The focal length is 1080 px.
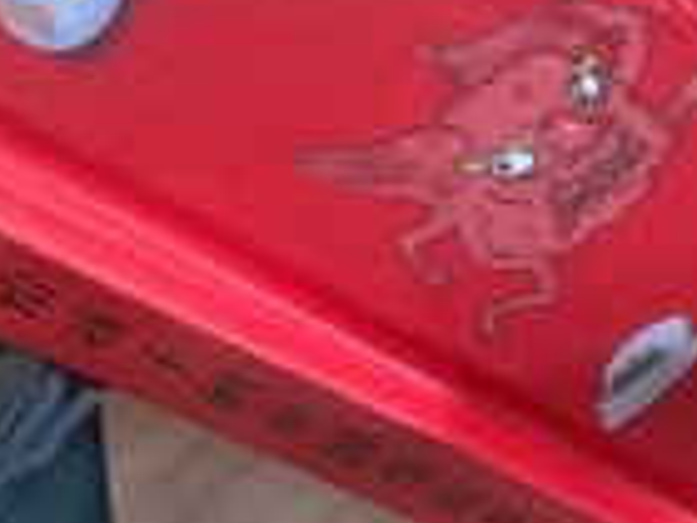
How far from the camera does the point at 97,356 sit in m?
0.082

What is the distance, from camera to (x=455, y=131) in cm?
8.2

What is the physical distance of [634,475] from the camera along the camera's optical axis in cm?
11.7

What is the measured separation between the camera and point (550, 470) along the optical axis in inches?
4.37

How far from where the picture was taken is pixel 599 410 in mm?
113

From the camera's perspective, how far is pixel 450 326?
94 millimetres

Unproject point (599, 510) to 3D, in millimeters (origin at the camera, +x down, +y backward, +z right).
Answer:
(26, -112, 27)

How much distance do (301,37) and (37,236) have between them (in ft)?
0.075

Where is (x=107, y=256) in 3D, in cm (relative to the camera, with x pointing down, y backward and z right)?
(0.0, -7.8, -1.7)

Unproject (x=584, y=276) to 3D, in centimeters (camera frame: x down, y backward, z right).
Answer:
(0.2, -10.4, 2.3)

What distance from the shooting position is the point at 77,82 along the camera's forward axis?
0.076m

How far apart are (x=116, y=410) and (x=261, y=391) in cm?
8.0

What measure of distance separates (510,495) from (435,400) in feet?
0.056

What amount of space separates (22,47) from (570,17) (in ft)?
0.123

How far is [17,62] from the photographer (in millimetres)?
75

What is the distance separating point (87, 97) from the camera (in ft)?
0.251

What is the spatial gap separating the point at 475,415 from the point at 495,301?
0.021m
